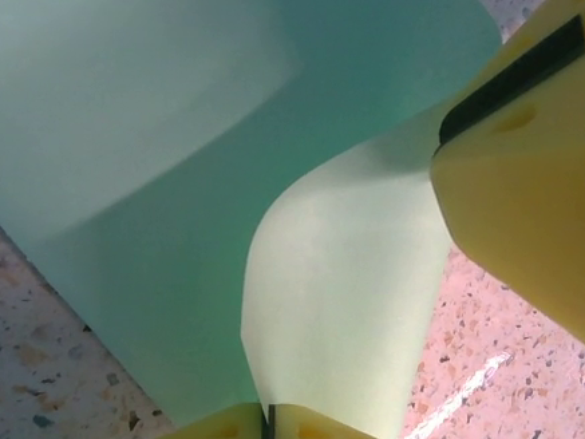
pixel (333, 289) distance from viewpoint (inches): 4
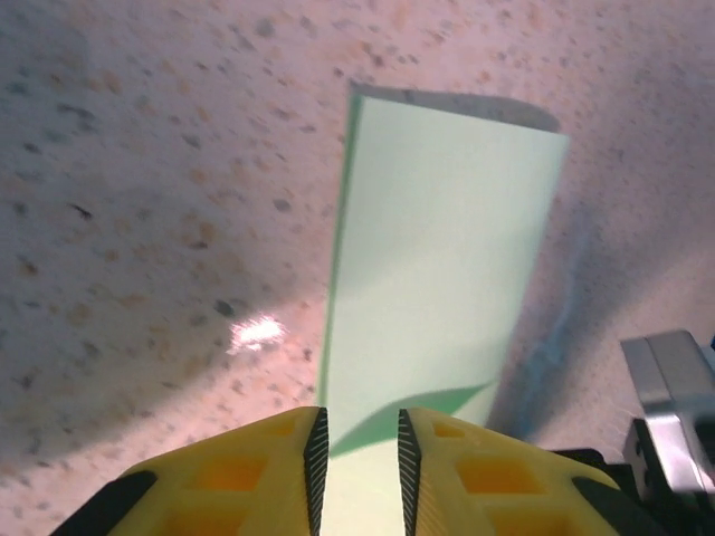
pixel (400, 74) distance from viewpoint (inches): 4
